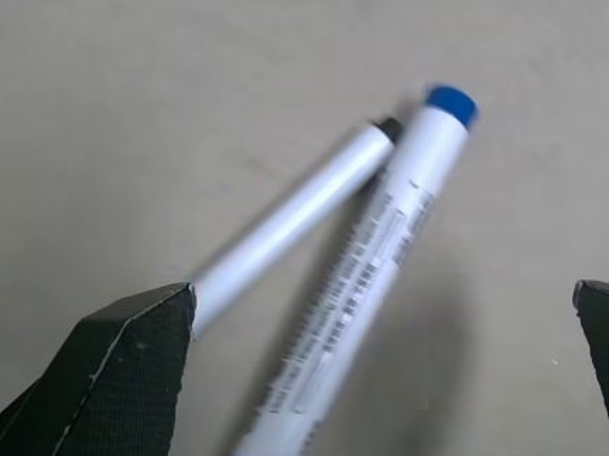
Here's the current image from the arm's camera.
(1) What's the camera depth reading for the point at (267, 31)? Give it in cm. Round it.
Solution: Around 15 centimetres.
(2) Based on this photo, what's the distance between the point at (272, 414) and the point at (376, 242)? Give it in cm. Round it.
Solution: Estimated: 4 centimetres.
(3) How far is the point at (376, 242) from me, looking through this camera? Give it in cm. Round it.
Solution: Roughly 13 centimetres.
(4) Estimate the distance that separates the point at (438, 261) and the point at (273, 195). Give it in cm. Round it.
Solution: About 4 centimetres, straight-line.
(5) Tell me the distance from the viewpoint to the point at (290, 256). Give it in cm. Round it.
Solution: It's roughly 13 centimetres from the lens.
